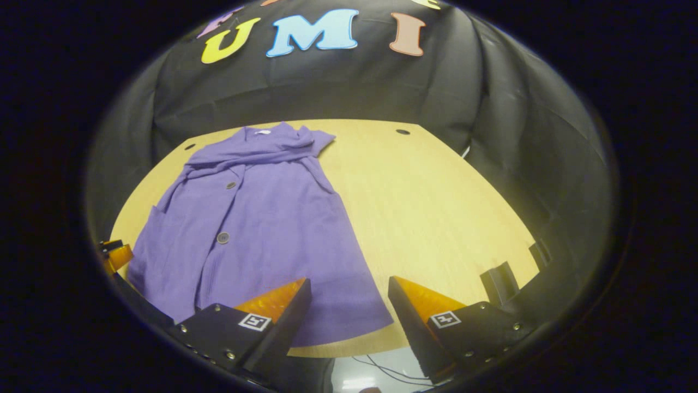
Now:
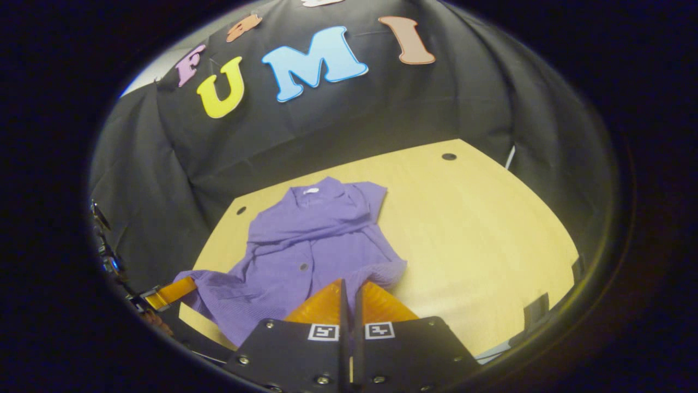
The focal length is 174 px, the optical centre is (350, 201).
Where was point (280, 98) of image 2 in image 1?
[269, 53]
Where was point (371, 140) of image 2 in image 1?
[333, 104]
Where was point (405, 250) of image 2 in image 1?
[338, 182]
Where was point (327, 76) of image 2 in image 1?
[318, 44]
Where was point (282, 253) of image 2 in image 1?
[214, 176]
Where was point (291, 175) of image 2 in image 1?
[249, 122]
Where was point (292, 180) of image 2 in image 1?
[248, 126]
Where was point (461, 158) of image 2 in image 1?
[414, 135]
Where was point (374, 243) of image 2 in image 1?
[309, 171]
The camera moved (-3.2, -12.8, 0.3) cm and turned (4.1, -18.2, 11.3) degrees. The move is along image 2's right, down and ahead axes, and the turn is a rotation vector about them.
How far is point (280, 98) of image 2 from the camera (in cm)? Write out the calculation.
Same point in image 1: (269, 53)
Lens distortion: too large to triangulate
Estimated depth ≈ 50.5 cm
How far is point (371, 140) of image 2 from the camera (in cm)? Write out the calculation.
Same point in image 1: (333, 104)
Lens distortion: too large to triangulate
Estimated depth ≈ 61.8 cm
